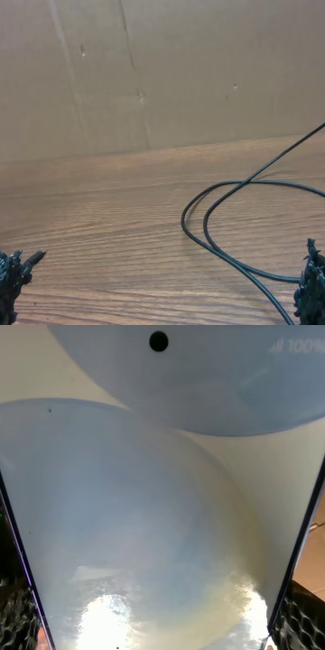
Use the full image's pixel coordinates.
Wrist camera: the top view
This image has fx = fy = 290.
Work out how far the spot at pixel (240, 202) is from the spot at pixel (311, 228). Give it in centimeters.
10.1cm

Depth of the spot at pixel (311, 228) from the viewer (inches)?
14.0in

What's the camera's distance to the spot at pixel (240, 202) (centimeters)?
42.7cm

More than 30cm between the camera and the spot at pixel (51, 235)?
Yes

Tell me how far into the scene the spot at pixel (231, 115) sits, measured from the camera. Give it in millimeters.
600mm

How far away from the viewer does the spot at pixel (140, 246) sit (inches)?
14.9in

